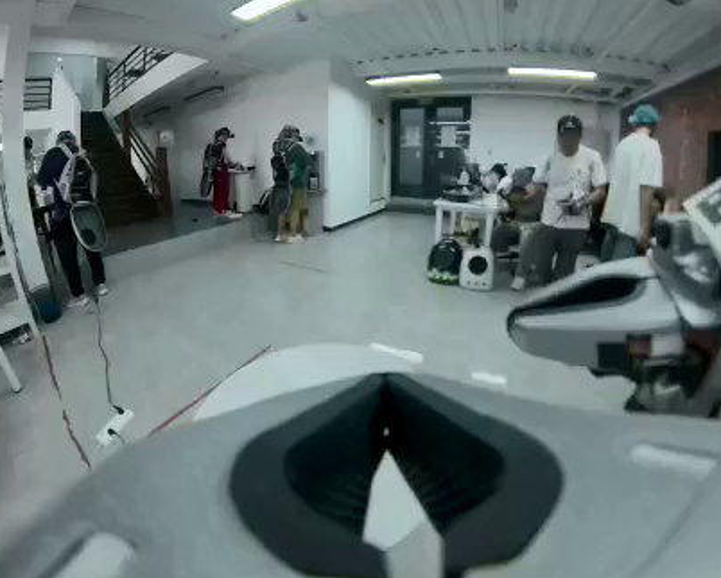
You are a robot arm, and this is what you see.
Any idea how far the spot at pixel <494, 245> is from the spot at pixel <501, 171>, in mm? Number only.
1421

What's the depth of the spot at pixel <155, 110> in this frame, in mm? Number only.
4346

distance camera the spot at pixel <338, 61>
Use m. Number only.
3.257

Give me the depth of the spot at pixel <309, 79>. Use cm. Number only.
332.0

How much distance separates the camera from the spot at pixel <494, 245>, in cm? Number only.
262.4

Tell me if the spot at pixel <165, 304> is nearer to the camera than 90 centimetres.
No.

